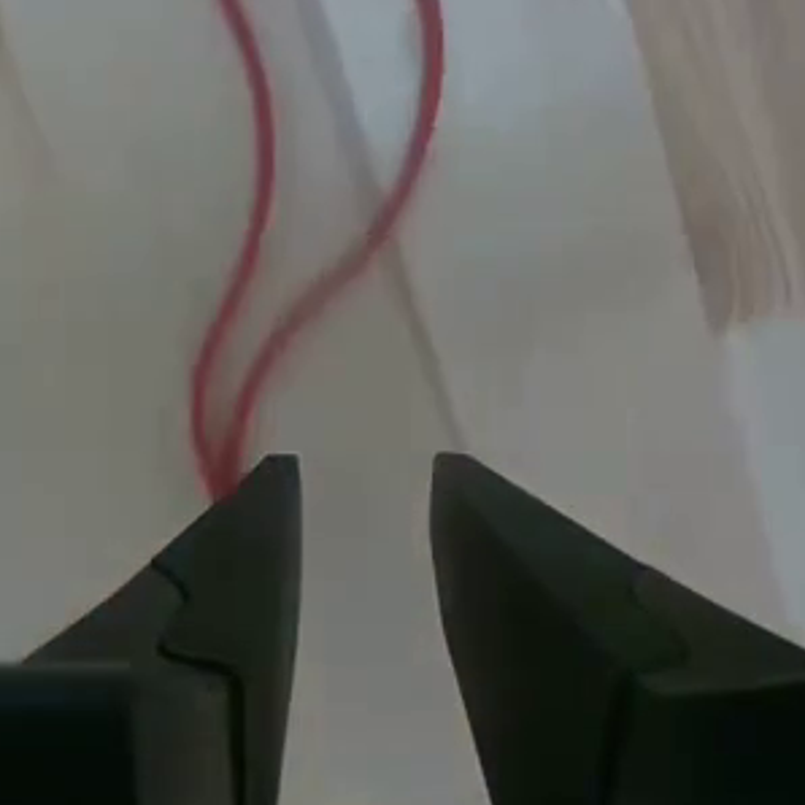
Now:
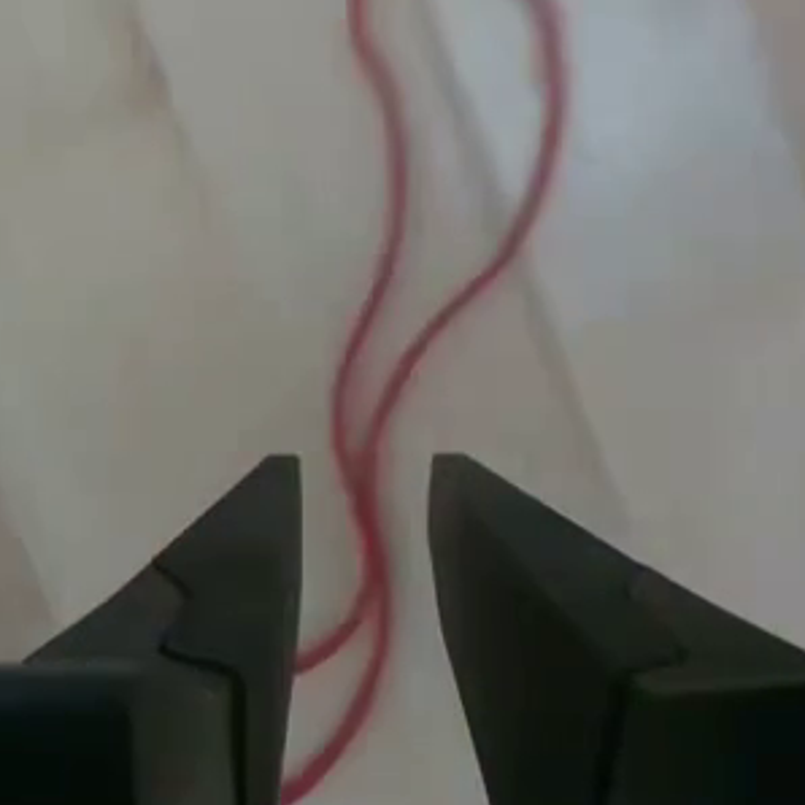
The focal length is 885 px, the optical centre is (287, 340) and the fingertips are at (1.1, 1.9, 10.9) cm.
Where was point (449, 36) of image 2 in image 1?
out of view
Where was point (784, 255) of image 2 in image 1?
[646, 240]
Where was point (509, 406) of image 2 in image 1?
[376, 392]
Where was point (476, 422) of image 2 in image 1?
[339, 409]
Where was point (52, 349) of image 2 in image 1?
out of view
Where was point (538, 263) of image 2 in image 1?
[410, 249]
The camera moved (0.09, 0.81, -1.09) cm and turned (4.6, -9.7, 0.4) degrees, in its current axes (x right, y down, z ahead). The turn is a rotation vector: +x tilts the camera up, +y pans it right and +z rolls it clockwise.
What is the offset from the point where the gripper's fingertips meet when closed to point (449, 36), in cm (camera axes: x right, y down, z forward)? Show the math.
Same point in image 1: out of view, so can't triangulate
Depth ≈ 13.8 cm
Right of the camera = (x - centre x) * depth / focal length = (449 - 287) * 13.8 / 885 = 2.5 cm
Down from the camera = (y - centre y) * depth / focal length = (36 - 340) * 13.8 / 885 = -4.7 cm
From the fingertips = (right, down, depth) - fingertips = (2.5, -4.7, 13.8) - (1.1, 1.9, 10.9) = (1.4, -6.6, 2.9) cm
Would the fingertips close on that exact spot? no
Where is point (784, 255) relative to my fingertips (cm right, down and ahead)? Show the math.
Same point in image 1: (646, 240)
Lens distortion: small
Without the rotation = (646, 240) rotated by (-4.6, 9.7, -0.4) degrees = (832, 303)
Shift in x = 832 - 784 = 48 px
Pixels from centre = 832 - 287 = 545 px
Depth = (focal length * move right - pixels from centre * move ahead) / shift = (885 * 0.09 - 545 * (-1.09)) / 48 = (79.65 - (-594.05)) / 48 = 673.7 / 48 = 14.0 cm
Right of the camera = (x - centre x) * depth / focal length = (784 - 287) * 14.0 / 885 = 7.9 cm
Down from the camera = (y - centre y) * depth / focal length = (255 - 340) * 14.0 / 885 = -1.3 cm
From the fingertips = (right, down, depth) - fingertips = (7.9, -1.3, 14.0) - (1.1, 1.9, 10.9) = (6.8, -3.2, 3.1) cm
Would the fingertips close on that exact spot? no
